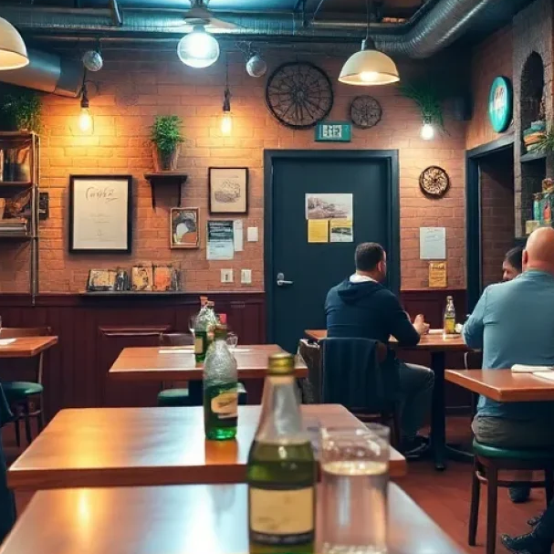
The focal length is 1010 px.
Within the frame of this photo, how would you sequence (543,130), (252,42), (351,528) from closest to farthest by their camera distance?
(351,528)
(543,130)
(252,42)

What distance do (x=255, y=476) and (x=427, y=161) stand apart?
7.57m

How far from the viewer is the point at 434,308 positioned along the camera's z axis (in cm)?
863

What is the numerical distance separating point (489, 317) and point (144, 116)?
471 centimetres

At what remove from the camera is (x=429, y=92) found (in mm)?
8492

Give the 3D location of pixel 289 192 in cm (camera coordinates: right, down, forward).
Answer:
(11, -72, 857)

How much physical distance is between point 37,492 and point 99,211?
256 inches

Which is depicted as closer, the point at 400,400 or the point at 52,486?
the point at 52,486

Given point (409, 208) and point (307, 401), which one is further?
point (409, 208)

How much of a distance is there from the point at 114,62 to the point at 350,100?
1.98 metres

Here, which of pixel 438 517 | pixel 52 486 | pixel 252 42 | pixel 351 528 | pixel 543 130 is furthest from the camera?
pixel 252 42

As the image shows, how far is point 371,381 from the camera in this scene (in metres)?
5.48

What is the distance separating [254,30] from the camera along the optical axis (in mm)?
7660

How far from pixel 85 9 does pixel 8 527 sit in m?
5.05

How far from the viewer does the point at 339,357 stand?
5.43 meters

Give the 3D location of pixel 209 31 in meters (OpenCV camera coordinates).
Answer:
(-0.51, -1.85, 7.62)

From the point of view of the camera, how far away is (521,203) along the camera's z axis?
23.3 ft

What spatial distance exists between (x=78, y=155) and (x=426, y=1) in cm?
310

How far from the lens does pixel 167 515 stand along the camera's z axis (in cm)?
165

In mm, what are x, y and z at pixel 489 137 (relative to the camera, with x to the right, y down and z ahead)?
(1712, -1124, 8068)

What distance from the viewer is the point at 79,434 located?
8.11ft

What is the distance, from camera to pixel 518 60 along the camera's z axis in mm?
7272

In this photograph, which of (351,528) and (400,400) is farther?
(400,400)
